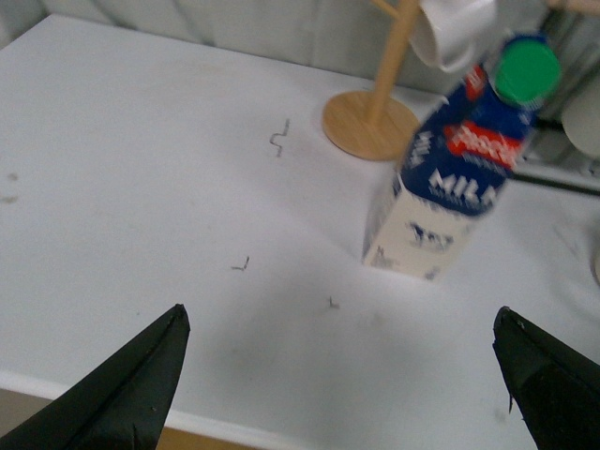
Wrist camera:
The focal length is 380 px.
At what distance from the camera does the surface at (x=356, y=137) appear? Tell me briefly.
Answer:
Roughly 451 millimeters.
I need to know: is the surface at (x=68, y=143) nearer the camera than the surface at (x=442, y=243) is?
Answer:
no
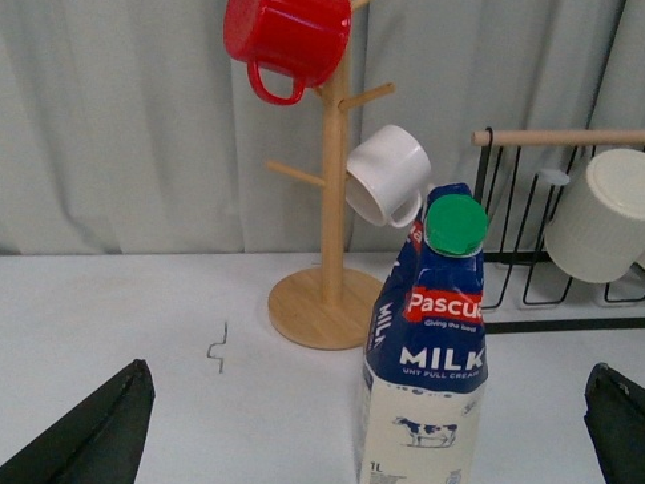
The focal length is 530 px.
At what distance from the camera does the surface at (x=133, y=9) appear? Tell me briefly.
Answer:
Roughly 460 millimeters.
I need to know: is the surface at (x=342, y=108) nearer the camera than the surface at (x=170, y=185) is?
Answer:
yes
